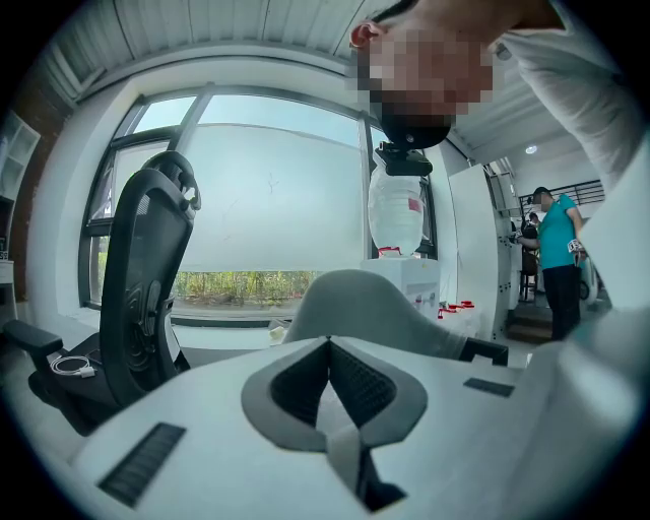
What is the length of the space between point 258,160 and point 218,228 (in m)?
0.601

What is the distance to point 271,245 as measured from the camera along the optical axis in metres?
1.049

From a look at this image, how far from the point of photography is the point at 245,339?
0.747 m

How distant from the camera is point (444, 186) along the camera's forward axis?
1.378 meters

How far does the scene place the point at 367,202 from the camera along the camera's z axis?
1.281 meters

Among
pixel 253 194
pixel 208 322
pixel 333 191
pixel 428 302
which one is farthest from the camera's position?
pixel 333 191

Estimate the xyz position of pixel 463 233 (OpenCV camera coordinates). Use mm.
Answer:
(1401, -282, 1226)

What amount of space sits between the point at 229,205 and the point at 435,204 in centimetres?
207.8

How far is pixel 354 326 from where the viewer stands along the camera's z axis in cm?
35.4

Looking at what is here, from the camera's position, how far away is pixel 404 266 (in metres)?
0.532

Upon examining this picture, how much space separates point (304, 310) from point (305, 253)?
2.686ft

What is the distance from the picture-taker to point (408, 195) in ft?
1.990

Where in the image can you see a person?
(554, 254)

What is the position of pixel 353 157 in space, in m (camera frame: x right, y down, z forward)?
(0.275, -0.990, 1.293)

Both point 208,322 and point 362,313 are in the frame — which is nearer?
point 362,313

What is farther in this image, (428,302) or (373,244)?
(373,244)

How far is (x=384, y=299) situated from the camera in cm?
39.1

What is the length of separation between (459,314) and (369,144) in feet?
5.675
